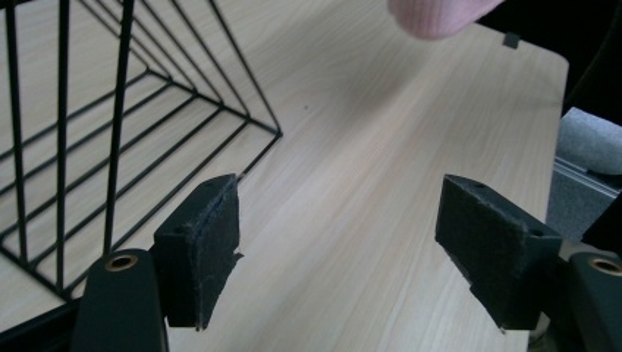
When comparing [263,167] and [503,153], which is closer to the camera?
[263,167]

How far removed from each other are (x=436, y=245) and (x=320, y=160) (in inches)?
4.60

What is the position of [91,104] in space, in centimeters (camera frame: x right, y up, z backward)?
(-19.9, 6.5, -28.6)

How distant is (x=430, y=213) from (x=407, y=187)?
30 mm

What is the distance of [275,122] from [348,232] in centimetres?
12.6

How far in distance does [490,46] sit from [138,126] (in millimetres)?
471

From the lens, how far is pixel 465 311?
21.4 cm

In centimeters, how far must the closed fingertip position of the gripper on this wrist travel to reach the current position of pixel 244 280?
12.5

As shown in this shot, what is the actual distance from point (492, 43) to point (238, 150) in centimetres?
41.6

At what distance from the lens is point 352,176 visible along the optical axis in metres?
0.27

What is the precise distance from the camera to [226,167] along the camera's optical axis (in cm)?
26.3

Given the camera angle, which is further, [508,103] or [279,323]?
[508,103]

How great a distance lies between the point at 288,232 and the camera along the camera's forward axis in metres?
0.23

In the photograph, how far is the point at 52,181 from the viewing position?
0.23 m

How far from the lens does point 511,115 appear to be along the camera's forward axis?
35.9 cm

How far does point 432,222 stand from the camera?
25.6 cm

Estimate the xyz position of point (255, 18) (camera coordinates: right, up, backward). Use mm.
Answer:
(-74, 212, -425)

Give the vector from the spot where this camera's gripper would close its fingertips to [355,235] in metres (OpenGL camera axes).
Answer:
(0.024, -0.037, -0.126)

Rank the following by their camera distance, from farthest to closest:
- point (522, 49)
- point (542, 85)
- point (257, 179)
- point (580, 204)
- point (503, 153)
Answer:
point (580, 204), point (522, 49), point (542, 85), point (503, 153), point (257, 179)

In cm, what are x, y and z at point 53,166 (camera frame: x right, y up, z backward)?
(-19.8, 0.8, -24.3)

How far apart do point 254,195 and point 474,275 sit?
0.622 ft

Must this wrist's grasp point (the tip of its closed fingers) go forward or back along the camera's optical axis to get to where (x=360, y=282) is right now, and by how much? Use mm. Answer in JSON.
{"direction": "forward", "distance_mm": 104}

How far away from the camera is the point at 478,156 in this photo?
0.31 meters

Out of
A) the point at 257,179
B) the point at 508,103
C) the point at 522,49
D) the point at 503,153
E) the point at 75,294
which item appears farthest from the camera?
the point at 522,49

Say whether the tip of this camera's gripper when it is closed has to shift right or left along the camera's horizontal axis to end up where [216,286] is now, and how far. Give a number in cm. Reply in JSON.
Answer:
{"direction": "left", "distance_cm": 3.3}

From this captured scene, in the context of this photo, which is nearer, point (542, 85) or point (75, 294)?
point (75, 294)

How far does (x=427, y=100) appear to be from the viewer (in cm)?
35.7
